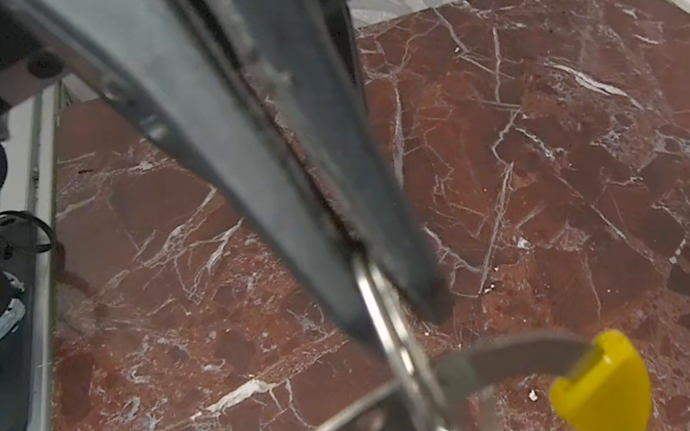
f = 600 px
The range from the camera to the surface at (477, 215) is 50.9 cm.
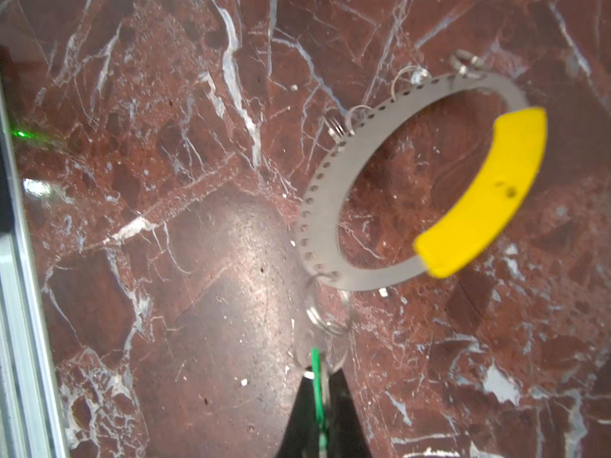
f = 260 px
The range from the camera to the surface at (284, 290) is 17.5 cm.
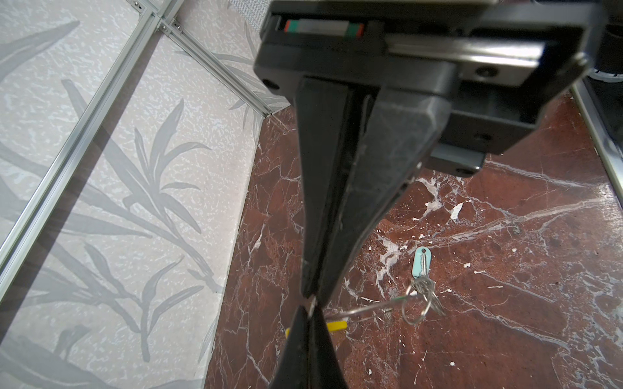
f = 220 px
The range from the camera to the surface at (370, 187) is 7.1 cm.
